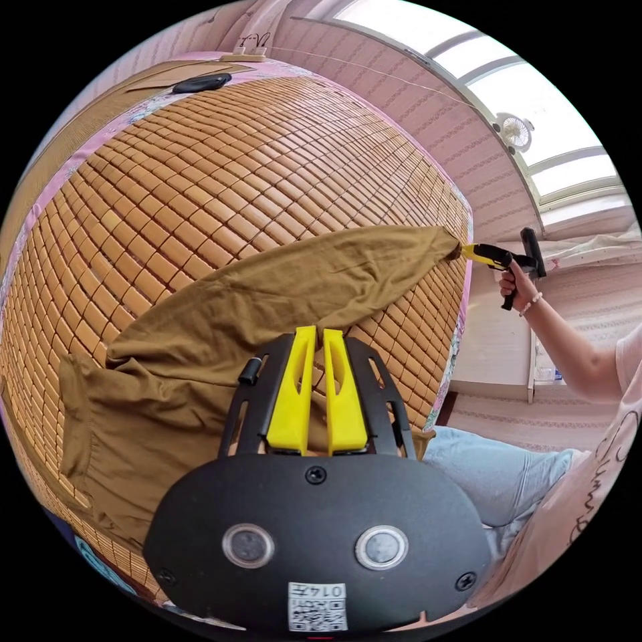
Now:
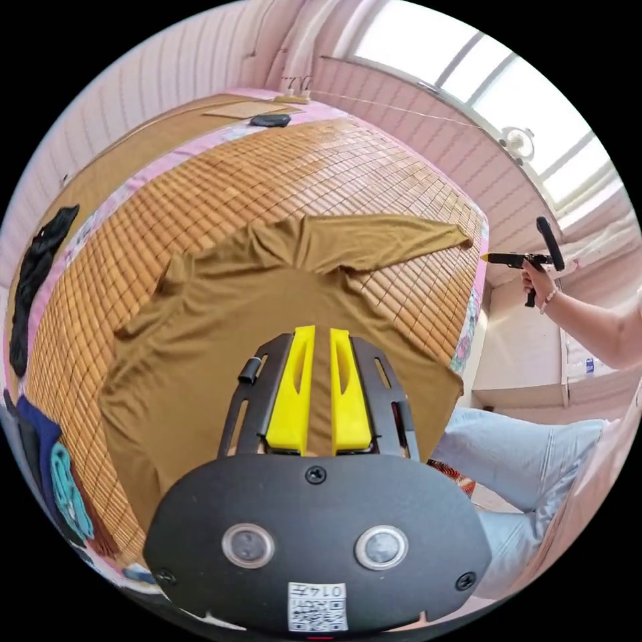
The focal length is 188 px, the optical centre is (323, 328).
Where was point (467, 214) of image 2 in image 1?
[453, 207]
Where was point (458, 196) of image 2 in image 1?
[444, 183]
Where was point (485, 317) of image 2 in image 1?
hidden
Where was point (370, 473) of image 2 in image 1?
on the gripper
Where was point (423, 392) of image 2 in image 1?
hidden
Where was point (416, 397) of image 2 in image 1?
hidden
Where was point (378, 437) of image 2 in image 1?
on the gripper
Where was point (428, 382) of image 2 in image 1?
hidden
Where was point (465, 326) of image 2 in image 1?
[446, 372]
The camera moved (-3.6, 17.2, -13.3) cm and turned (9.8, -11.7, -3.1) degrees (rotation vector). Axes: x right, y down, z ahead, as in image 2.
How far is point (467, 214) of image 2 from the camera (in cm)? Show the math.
In image 1: (453, 207)
Lens distortion: too large to triangulate
Depth by eye ≈ 58.8 cm
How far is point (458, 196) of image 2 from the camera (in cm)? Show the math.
In image 1: (444, 183)
Lens distortion: too large to triangulate
Depth by eye ≈ 61.8 cm
